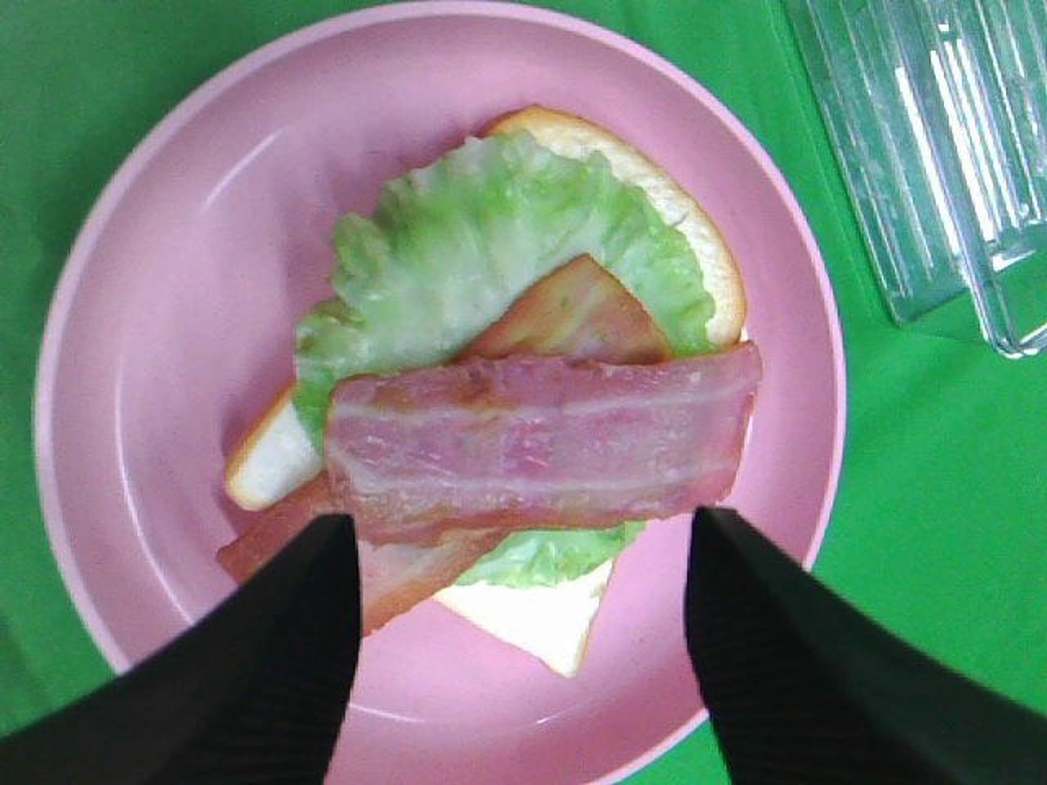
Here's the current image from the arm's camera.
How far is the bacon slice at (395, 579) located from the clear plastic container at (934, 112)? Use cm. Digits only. 23.7
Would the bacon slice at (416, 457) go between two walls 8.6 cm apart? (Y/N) Y
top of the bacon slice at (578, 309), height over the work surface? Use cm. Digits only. 3.2
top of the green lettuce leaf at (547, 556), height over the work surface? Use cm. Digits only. 2.9
